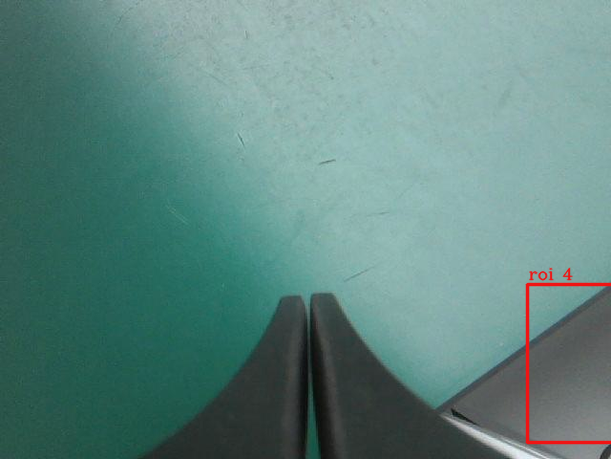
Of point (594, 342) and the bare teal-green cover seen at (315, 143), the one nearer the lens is point (594, 342).
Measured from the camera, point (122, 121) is 28.2 cm away.
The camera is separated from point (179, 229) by 25.7 cm.
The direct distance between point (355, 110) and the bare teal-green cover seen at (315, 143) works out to 2.9 cm.
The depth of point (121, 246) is 25.9 cm.
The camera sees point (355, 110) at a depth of 26.3 cm.
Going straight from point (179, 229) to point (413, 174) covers 12.9 cm.
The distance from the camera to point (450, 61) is 26.2 cm.
